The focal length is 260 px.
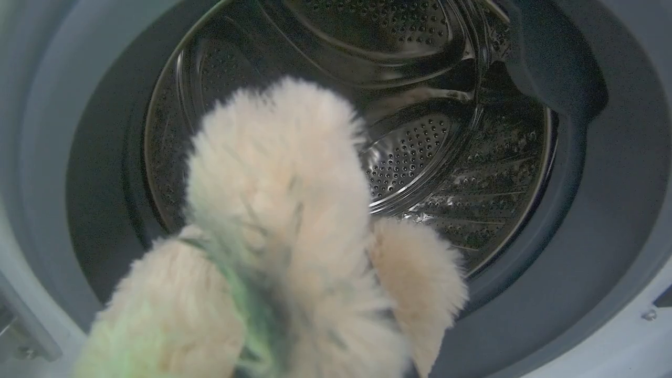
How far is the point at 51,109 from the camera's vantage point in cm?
8.5

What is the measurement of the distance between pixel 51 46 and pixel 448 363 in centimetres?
30.8

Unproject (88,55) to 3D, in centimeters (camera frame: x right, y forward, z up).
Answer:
(-7.6, 7.7, 4.0)

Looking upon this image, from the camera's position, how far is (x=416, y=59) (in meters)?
0.425

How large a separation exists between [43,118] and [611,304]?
0.296 meters

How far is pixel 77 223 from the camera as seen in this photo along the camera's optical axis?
114 mm

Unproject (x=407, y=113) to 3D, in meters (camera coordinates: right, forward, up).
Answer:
(0.139, 0.469, 0.127)

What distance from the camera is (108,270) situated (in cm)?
13.8

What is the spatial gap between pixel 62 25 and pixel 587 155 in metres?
0.255

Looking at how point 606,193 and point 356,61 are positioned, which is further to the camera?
point 356,61

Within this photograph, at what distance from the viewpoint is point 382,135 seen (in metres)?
0.483

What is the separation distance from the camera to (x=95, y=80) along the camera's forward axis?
0.081 metres

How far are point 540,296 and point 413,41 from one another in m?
0.388

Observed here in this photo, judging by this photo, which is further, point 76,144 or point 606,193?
point 606,193

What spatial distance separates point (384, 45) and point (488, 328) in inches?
15.97

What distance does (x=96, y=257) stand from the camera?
12.9 cm

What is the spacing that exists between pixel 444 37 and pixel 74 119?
0.471 m

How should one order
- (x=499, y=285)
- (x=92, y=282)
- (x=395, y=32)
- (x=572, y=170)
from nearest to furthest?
(x=92, y=282) < (x=572, y=170) < (x=499, y=285) < (x=395, y=32)

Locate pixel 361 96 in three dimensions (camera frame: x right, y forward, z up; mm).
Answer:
(53, 453, 153)

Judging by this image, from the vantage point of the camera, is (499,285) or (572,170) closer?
(572,170)

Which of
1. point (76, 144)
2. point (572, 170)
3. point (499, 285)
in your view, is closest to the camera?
point (76, 144)

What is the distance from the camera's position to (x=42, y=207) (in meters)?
0.105

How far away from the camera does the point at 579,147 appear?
0.157m
